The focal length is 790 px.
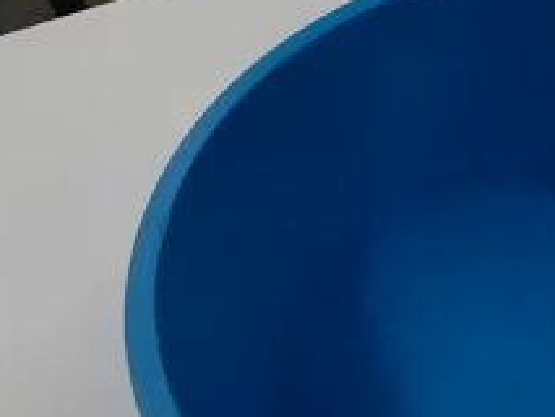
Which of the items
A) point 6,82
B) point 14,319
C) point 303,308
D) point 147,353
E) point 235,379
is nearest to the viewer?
point 147,353

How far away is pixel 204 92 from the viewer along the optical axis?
1.194 feet

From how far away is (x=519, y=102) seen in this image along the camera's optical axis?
0.227 m

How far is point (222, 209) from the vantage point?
19.4 centimetres

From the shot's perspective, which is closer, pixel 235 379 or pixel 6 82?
pixel 235 379

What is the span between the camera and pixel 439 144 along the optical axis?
0.233 metres

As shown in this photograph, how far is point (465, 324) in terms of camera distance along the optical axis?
23.9 cm

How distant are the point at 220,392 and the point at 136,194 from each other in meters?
0.170

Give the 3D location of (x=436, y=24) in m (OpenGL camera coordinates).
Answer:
(0.043, 0.050, -0.211)

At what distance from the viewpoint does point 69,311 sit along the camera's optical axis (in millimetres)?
301

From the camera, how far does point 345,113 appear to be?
0.216 m

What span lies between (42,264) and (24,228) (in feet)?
0.085

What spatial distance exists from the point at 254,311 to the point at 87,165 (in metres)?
0.178

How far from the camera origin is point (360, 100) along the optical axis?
217 millimetres

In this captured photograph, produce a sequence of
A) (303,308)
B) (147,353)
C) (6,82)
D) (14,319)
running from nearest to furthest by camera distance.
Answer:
(147,353) < (303,308) < (14,319) < (6,82)

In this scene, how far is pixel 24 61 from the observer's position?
1.396 feet

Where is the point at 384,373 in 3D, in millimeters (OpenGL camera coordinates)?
(31, -48, -229)

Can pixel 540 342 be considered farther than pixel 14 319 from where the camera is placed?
No

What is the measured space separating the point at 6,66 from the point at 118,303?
0.628 feet

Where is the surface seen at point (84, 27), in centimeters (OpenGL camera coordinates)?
(-10.4, 9.8, -43.1)

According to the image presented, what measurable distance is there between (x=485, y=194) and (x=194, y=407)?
0.125 meters

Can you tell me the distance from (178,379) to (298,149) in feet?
0.259

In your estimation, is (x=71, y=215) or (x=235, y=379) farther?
(x=71, y=215)
